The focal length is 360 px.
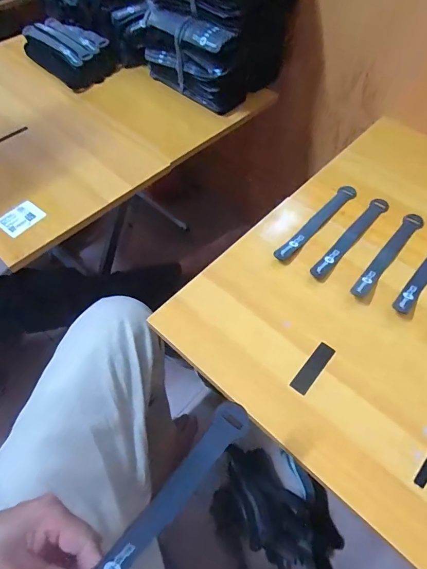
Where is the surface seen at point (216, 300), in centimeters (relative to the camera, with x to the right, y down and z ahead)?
(0.4, 2.1, 46.7)

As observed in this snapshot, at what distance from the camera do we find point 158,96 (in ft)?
2.73

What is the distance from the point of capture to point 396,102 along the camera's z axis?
66.9 centimetres

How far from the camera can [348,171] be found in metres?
0.61

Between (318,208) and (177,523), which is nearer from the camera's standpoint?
(318,208)

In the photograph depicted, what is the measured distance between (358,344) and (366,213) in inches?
8.92

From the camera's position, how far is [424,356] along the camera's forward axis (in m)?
0.43

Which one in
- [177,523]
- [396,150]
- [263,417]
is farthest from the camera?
[177,523]

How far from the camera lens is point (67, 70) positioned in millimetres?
741

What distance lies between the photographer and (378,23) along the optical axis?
0.62 meters

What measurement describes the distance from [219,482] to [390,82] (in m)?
0.86

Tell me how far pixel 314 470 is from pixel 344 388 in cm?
9.4

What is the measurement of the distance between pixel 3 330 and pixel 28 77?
0.59 m

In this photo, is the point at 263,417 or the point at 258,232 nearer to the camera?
the point at 263,417

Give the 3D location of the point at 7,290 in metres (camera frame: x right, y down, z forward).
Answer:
(-0.451, 0.014, 0.796)

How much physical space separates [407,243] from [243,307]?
26.4cm

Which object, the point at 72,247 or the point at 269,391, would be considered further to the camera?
the point at 72,247

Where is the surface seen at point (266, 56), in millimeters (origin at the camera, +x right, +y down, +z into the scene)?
(98, -424, 676)

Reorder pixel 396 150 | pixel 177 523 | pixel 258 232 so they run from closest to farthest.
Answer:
pixel 258 232, pixel 396 150, pixel 177 523

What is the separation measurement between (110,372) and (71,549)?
7.87 inches

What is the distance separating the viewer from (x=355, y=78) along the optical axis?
69.2 cm

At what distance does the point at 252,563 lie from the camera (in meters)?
0.70

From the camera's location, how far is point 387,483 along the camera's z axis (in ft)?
1.17
